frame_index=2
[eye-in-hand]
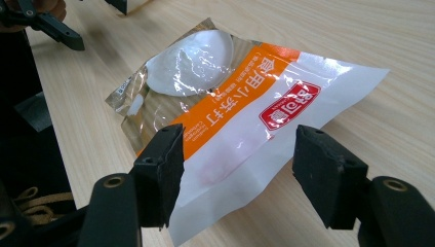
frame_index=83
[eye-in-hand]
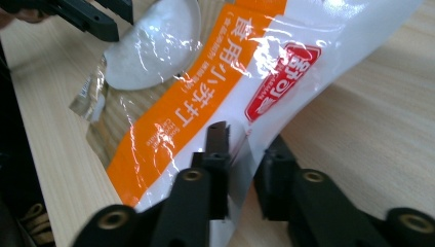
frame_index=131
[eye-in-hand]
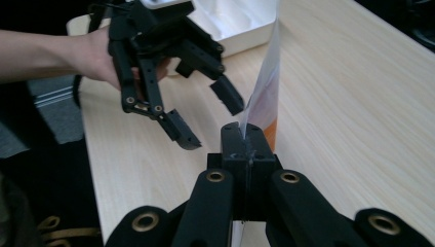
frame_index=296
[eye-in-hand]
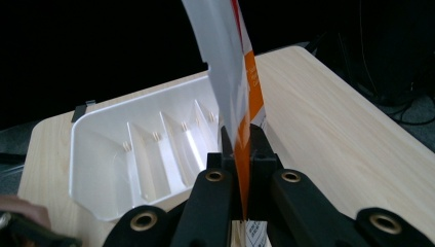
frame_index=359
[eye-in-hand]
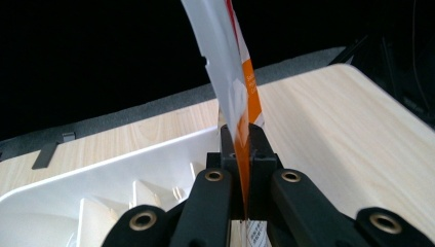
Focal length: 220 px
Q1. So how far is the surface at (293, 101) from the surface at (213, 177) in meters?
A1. 0.303

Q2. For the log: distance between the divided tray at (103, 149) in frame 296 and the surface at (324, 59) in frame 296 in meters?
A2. 1.404

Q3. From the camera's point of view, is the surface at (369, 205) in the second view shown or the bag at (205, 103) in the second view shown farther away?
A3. bag at (205, 103) in the second view shown

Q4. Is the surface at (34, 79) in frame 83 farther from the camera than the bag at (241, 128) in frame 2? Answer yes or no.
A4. yes

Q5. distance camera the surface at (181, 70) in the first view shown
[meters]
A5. 0.203

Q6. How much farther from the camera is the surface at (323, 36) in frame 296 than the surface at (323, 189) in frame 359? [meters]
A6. 1.020

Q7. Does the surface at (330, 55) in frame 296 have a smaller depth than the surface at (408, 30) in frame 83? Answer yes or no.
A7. no

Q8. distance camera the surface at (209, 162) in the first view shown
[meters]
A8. 0.151

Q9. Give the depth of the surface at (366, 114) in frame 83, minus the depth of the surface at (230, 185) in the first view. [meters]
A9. -0.023

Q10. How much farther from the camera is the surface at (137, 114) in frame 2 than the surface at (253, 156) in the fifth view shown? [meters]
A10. 0.116

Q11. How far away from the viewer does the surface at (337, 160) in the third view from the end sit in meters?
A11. 0.298

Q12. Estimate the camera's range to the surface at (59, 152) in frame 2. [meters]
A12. 0.347

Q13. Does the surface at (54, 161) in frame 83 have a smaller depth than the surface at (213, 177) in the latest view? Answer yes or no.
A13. no

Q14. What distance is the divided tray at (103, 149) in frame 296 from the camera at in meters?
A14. 0.336

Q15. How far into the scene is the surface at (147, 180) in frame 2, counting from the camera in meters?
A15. 0.069

